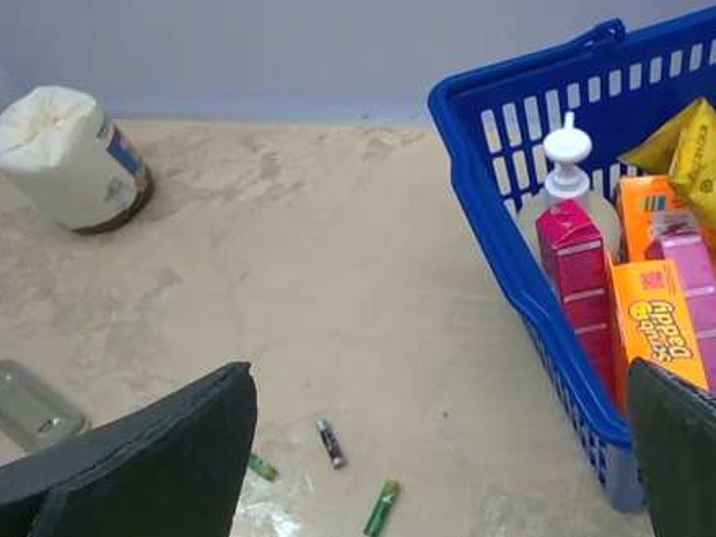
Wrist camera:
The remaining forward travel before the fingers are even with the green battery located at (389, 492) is 0.11 metres.
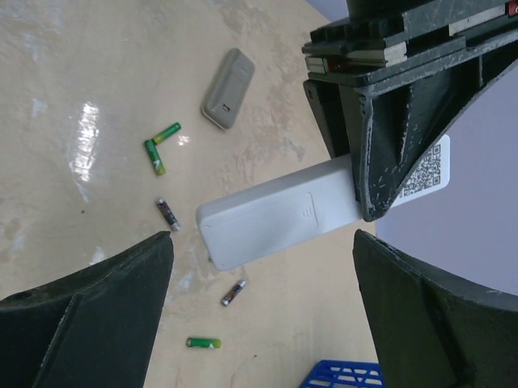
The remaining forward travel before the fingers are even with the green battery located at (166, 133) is 0.22 metres.
